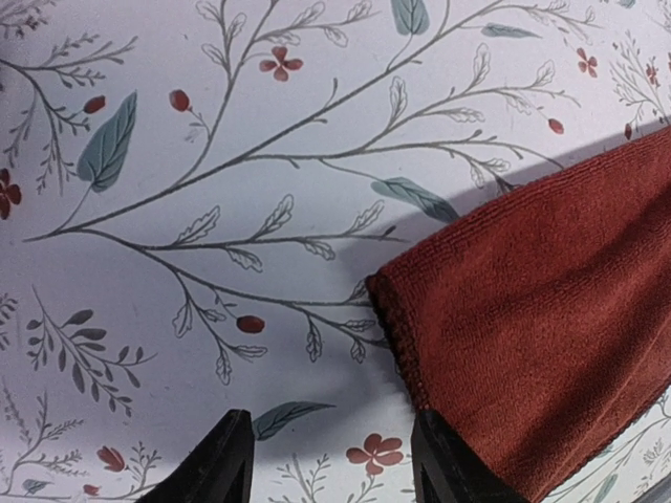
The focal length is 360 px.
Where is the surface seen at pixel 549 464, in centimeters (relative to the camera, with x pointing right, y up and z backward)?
(8.5, -8.5, -10.3)

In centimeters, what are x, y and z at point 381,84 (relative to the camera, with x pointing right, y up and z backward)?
(1.5, 5.1, -10.3)

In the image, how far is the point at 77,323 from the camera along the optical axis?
96mm

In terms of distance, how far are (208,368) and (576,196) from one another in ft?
0.451

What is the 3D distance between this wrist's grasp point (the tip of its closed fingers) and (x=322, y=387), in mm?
15

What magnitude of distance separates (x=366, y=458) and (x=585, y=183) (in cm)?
12.6

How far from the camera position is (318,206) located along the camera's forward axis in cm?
10.3

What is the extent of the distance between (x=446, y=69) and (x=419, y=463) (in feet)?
0.403

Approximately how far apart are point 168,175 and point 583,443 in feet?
0.645

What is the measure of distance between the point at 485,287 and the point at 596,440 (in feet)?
0.352

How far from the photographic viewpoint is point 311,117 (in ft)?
0.333

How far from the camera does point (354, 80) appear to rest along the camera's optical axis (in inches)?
4.03

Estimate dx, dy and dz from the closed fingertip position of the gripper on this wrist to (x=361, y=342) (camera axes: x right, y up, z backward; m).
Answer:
(0.009, 0.022, -0.013)

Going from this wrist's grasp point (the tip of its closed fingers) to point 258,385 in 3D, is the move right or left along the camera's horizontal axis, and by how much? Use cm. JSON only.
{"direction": "left", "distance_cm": 2.3}

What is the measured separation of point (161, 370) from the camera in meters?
0.100

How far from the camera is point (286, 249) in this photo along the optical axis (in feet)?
0.337

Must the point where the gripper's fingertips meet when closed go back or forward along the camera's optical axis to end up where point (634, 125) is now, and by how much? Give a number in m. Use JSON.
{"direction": "forward", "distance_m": 0.024}

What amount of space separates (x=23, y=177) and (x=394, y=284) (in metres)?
0.128

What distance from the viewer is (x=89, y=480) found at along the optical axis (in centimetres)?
9.8

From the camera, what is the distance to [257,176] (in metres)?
0.101

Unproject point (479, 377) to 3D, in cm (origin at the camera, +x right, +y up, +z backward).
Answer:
(4.9, -4.4, -10.8)

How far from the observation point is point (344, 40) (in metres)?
0.101
